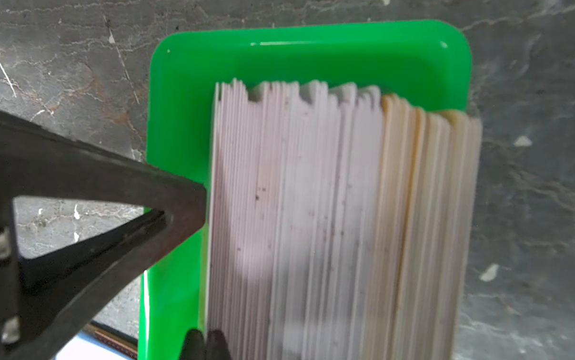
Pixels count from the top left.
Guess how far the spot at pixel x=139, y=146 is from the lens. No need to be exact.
approximately 15 cm
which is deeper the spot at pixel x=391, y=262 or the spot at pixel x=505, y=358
the spot at pixel x=505, y=358
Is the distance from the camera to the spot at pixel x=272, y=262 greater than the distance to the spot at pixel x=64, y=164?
yep
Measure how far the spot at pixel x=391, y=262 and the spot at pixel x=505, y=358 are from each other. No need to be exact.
approximately 8 cm
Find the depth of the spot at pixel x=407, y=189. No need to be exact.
approximately 9 cm
